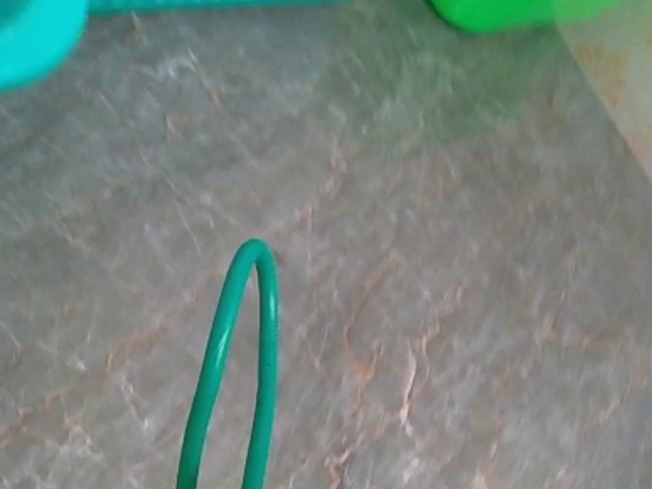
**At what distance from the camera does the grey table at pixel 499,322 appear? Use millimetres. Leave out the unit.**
363

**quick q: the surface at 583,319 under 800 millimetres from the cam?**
Yes

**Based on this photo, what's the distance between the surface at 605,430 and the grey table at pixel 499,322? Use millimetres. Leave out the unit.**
87

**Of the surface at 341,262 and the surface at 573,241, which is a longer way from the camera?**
surface at 573,241

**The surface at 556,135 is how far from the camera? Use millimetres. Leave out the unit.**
481

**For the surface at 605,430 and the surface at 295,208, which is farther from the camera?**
surface at 605,430

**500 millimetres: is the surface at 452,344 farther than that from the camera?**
No

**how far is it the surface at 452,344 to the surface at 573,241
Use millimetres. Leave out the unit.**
147

